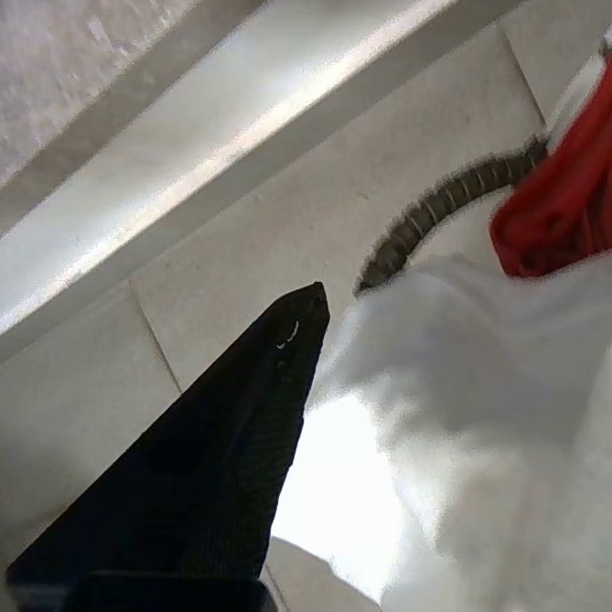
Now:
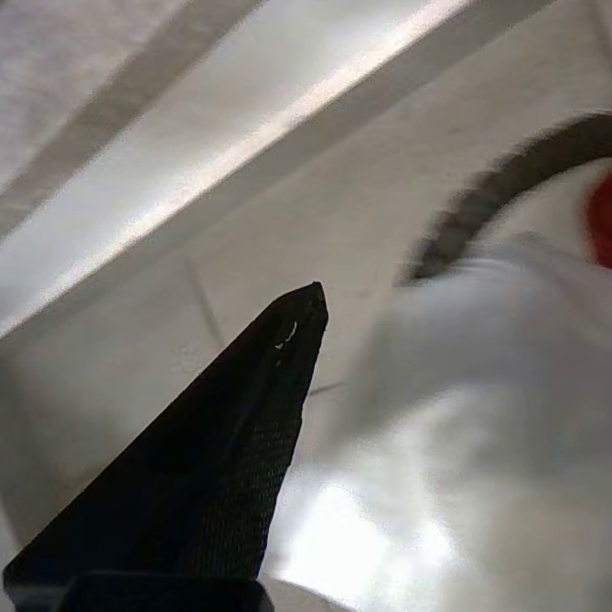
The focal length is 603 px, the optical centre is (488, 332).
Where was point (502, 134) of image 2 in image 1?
[432, 159]
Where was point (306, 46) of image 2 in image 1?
[245, 88]
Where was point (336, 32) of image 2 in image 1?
[272, 75]
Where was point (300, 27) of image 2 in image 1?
[239, 73]
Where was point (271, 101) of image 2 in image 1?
[212, 138]
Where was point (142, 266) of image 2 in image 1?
[85, 302]
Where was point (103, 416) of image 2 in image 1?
[49, 458]
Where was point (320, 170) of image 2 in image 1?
[262, 200]
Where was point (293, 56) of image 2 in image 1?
[233, 97]
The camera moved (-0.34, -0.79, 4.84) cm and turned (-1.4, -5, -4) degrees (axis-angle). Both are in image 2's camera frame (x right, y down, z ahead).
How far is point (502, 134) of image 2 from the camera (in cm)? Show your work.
Same point in image 1: (432, 159)
Lens distortion: small
With the camera's turn undone = (432, 159) rotated by (1.4, 5, 4) degrees = (497, 142)
Shift in y = 142 - 134 = 8 px, too small to triangulate
Estimated depth ≈ 55.1 cm
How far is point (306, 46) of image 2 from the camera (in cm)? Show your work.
Same point in image 1: (245, 88)
Lens distortion: small
With the camera's turn undone = (245, 88) rotated by (1.4, 5, 4) degrees = (320, 64)
Shift in y = 64 - 46 = 18 px
Pixels from centre = 64 - 332 = -268 px
Depth = (focal length · move down - pixels from centre · move ahead) / shift = (603 · (-0.79) - (-268) · 4.84) / 18 = (-476.37 - (-1297.12)) / 18 = 820.75 / 18 = 45.6 cm
